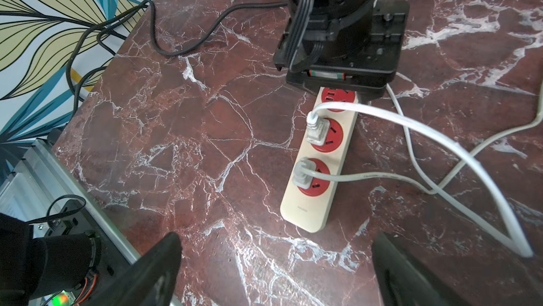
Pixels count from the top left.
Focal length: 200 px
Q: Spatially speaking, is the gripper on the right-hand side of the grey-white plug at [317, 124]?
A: No.
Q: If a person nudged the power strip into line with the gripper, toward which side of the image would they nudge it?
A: Left.
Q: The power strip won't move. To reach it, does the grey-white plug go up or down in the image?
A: Down.
